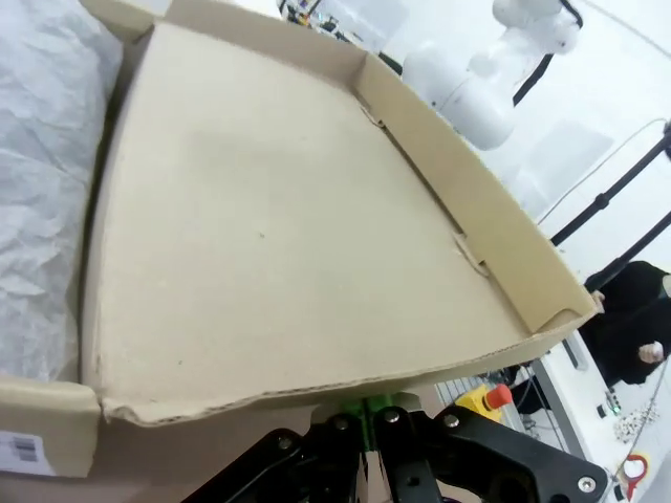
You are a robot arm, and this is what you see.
Query: Is the spot at 47,420 further away from the camera than the spot at 470,218? Yes or no?
Result: No
Query: What's the depth of the spot at 145,354 in this frame?
Result: Depth: 105 mm.
Query: I'd like the distance from the camera to the spot at 229,63.
Result: I'd say 276 mm.
Query: Who's farther from the camera here, the spot at 604,324 or the spot at 185,224?
Result: The spot at 604,324 lies farther out.
